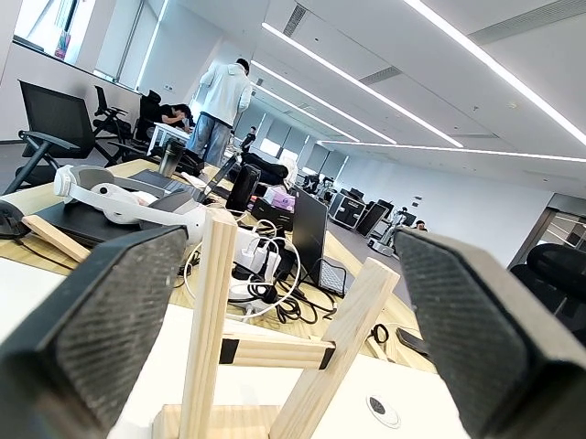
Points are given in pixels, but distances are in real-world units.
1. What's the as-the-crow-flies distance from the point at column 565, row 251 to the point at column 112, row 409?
1571 mm
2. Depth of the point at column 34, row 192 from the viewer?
575 mm
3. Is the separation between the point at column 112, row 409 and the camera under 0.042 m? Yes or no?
no
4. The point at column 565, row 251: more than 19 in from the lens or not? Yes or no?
yes
